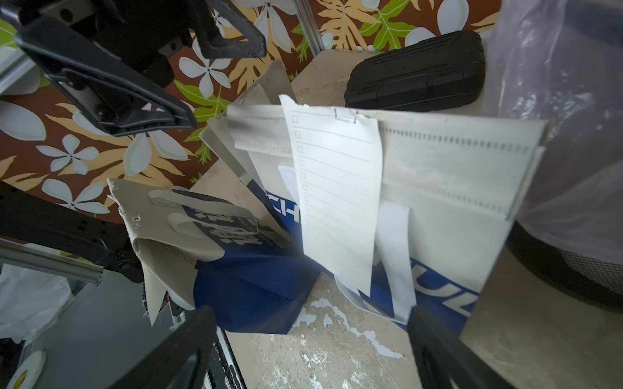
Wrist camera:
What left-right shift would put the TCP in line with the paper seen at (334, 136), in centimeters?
My estimate is 1.3 centimeters to the right.

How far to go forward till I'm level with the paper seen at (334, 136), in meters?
0.066 meters.

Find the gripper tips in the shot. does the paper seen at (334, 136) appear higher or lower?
In the shot, the paper seen at (334, 136) appears higher than the gripper tips.

